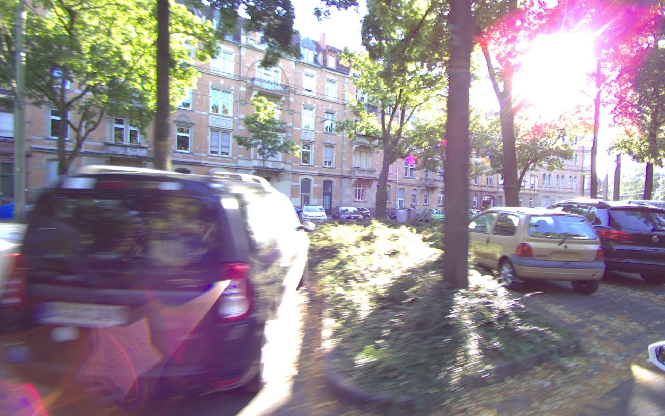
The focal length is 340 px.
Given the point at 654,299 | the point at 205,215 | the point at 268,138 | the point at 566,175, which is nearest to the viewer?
the point at 205,215

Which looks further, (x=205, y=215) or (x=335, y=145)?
(x=335, y=145)

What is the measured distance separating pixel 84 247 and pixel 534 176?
2855 inches

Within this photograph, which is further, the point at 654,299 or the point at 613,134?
the point at 613,134

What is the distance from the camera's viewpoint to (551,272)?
5793 millimetres

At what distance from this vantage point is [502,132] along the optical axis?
1298 cm

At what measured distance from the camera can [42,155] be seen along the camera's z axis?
84.7ft

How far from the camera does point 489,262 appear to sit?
22.3ft

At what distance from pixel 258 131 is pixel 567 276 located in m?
18.4

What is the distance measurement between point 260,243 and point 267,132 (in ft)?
61.8

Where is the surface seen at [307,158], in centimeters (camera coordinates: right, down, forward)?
(-315, -579, 3929)

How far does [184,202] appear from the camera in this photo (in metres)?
2.09

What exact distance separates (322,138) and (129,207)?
38238 mm

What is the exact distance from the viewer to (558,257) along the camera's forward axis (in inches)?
228

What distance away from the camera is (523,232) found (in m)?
5.94

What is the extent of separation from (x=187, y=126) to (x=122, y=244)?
32850mm

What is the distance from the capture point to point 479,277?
20.0ft

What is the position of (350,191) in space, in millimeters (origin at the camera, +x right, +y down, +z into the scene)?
(1930, -2236, 41752)

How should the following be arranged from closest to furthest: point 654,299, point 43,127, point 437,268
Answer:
point 437,268 → point 654,299 → point 43,127

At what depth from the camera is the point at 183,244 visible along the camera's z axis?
2.27 metres

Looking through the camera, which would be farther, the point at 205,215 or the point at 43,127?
the point at 43,127

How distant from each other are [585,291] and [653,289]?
1665 mm

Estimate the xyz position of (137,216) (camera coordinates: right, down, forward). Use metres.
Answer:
(-1.19, 0.03, 2.05)
